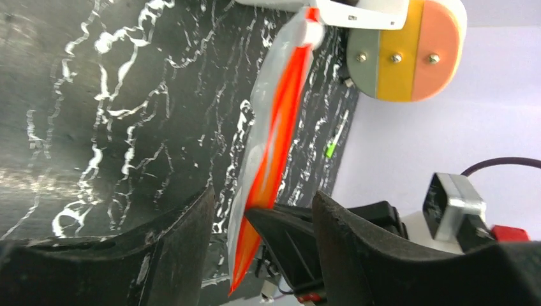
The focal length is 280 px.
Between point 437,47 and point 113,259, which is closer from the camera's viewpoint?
point 113,259

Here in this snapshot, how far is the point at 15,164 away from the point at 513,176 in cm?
96.4

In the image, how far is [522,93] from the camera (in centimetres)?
72.6

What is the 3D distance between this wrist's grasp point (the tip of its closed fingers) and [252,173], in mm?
71

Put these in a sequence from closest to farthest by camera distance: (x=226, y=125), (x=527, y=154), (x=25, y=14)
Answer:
(x=25, y=14) → (x=226, y=125) → (x=527, y=154)

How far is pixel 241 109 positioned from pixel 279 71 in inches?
9.95

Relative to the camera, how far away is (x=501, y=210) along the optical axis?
0.694 metres

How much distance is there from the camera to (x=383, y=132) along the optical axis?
0.872m

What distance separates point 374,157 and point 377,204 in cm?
67.7

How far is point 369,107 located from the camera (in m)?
0.908

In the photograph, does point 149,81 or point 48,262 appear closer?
point 48,262

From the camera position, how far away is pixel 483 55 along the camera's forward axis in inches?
31.04

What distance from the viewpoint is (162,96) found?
0.309 metres

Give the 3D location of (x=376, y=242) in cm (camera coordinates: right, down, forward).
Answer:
(3.0, 2.3, 7.3)

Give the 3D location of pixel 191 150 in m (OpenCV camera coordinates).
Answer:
(-0.097, -0.007, 0.361)

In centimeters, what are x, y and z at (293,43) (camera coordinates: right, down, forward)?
(1.7, -6.8, 16.5)

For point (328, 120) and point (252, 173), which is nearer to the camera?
point (252, 173)

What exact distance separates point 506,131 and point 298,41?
83.9 cm

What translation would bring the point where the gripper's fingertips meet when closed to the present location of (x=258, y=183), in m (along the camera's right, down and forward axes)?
(-0.004, 0.003, 0.073)

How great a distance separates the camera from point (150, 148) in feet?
1.019

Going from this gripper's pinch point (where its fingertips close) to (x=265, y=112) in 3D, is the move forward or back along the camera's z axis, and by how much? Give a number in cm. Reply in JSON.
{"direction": "forward", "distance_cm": 4.7}

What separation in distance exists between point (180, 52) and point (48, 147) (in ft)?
0.541

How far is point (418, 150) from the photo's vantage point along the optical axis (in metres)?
0.812

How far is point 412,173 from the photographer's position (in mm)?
808

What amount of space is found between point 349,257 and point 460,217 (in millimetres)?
165

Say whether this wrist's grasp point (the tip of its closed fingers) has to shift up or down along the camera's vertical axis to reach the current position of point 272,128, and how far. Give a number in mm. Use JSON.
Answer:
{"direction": "up", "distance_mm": 38}

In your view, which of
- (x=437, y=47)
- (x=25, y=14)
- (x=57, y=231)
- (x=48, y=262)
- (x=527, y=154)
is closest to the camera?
(x=48, y=262)
